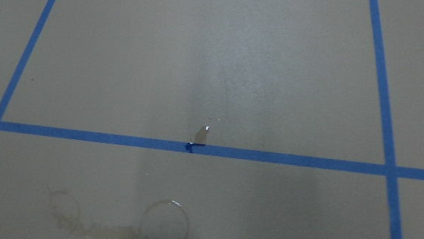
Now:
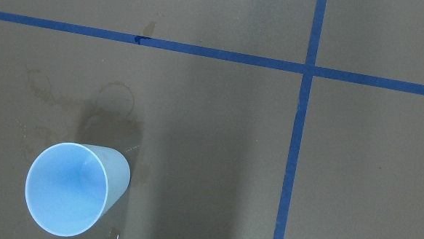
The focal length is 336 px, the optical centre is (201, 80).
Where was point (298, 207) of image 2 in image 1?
out of view
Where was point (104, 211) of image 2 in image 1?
out of view
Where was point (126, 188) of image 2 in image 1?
out of view
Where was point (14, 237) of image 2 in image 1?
out of view
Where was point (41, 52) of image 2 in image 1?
[66, 169]
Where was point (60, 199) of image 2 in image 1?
out of view
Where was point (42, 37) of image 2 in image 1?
[69, 151]
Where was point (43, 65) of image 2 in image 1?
[68, 184]
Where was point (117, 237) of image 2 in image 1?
out of view
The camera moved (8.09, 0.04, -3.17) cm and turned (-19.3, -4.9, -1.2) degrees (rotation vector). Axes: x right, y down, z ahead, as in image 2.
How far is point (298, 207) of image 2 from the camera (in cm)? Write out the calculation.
Same point in image 1: out of view, so can't triangulate
Estimated depth ≈ 33.7 cm
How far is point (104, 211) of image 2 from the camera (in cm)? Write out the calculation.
Same point in image 1: out of view, so can't triangulate
Estimated depth ≈ 29.1 cm
